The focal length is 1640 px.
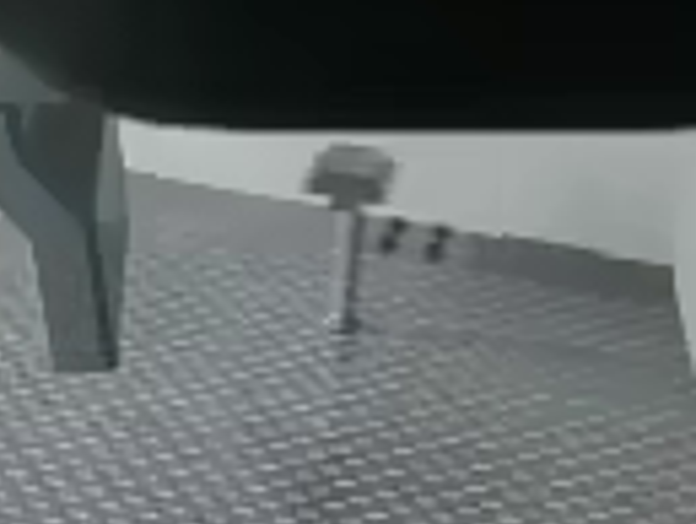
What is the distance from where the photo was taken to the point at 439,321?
0.960m

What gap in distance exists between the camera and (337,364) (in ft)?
2.969

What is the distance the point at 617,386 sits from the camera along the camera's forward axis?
0.910m

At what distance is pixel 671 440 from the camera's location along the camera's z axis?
0.865 m

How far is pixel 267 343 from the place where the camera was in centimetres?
91.8

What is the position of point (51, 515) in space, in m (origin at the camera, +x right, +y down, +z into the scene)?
(-0.137, 0.117, 0.753)

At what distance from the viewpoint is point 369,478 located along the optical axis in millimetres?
806

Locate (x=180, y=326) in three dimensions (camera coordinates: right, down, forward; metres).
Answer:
(-0.095, 0.037, 0.925)

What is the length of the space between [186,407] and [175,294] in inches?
5.00

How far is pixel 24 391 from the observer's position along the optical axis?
846 mm

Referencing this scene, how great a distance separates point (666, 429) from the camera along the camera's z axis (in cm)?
87.6

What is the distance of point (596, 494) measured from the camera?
81.3 cm

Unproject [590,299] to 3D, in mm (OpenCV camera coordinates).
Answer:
(147, 23, 1002)
